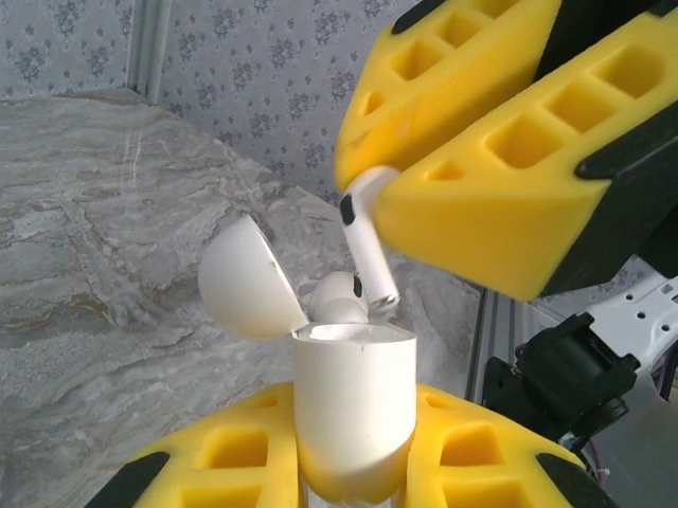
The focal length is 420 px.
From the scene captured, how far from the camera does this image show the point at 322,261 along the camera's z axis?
1.815ft

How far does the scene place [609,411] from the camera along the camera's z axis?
336 mm

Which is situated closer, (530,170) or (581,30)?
(530,170)

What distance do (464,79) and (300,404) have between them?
7.6 centimetres

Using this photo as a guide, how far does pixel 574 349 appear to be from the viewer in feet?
1.154

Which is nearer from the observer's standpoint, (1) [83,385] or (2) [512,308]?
(1) [83,385]

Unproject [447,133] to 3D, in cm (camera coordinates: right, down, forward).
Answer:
(2.5, -2.9, 10.0)

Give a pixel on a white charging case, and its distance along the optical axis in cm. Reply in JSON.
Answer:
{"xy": [354, 386], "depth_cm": 6.2}

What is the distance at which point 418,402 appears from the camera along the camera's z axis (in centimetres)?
7.7

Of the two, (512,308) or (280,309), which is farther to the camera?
(512,308)

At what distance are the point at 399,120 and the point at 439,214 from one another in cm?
2.6

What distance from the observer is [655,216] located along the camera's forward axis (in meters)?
0.083

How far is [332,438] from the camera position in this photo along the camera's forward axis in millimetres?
62

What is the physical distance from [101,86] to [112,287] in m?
0.506

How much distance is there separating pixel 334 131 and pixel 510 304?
405 mm

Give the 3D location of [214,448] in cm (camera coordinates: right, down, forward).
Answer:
(-2.1, 3.1, 6.6)

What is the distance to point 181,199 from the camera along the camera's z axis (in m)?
0.538

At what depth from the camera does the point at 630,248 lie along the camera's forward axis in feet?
0.301
